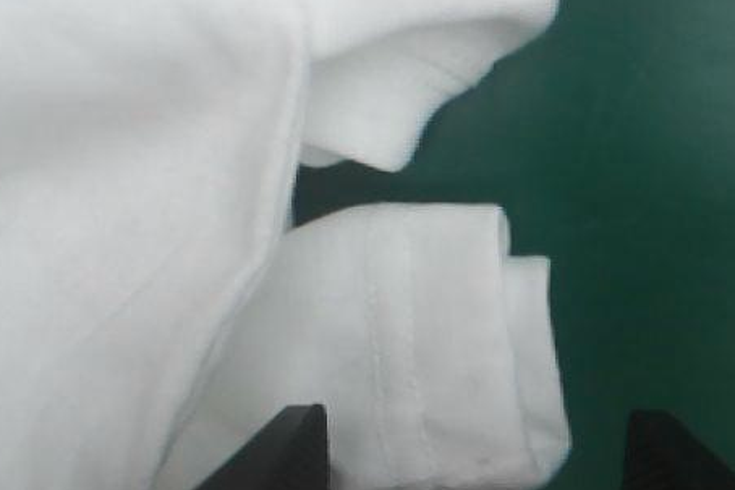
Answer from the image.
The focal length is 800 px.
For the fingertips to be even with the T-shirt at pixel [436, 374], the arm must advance 1.3 cm.
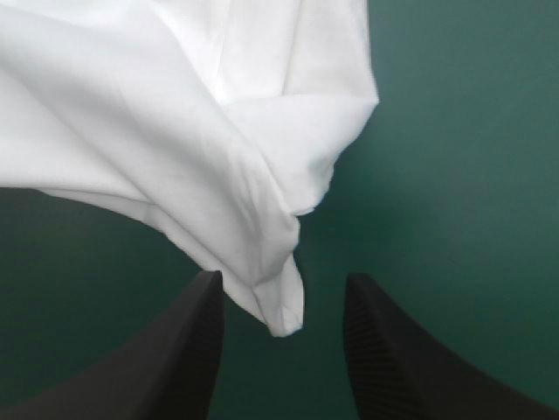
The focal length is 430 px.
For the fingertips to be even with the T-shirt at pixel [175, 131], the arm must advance 6.0 cm.
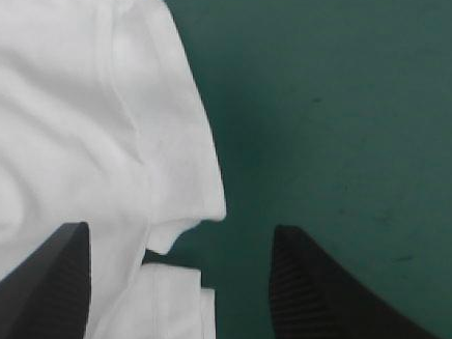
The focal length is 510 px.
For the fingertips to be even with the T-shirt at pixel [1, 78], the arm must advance 14.8 cm.
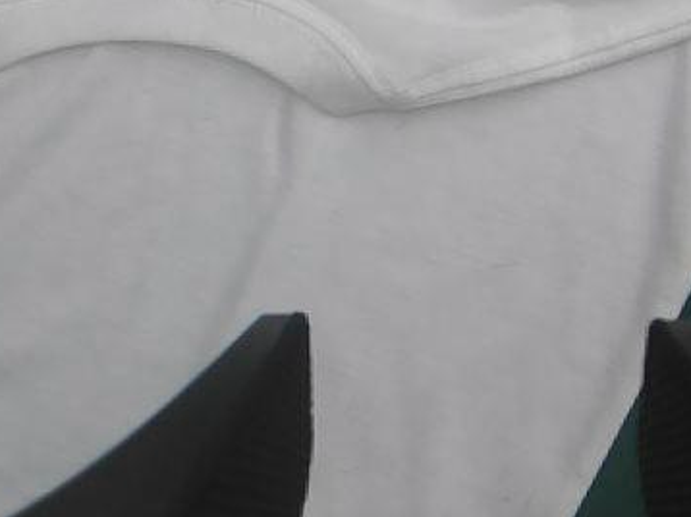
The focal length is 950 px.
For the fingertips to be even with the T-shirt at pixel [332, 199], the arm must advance 18.3 cm.
